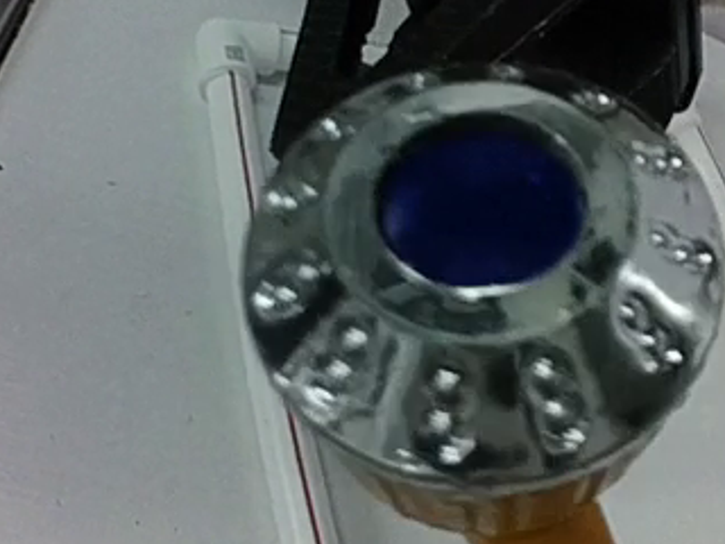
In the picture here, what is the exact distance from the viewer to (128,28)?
450 millimetres

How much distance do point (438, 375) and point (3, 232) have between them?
349 mm

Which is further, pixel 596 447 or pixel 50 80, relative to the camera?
pixel 50 80

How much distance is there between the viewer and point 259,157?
0.43 meters

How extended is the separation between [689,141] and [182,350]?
18.18 inches

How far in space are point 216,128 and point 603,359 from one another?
0.39 meters

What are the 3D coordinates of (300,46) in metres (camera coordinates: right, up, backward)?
(-0.012, 0.041, -0.138)

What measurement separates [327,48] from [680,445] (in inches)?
16.00

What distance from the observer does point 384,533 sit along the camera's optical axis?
1.175 ft

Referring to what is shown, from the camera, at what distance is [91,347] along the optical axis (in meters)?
0.35

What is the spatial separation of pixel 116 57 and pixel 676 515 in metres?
0.43

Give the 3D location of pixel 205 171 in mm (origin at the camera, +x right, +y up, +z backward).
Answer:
(-87, 55, -423)

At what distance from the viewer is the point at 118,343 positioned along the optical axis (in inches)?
14.08

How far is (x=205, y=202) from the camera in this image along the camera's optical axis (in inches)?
16.25

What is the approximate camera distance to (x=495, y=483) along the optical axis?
6.4 cm

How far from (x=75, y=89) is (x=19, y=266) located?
0.381 ft

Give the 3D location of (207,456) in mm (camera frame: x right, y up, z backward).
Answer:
(-72, -84, -348)

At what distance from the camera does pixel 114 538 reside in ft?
1.03

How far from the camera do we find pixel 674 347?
61 millimetres
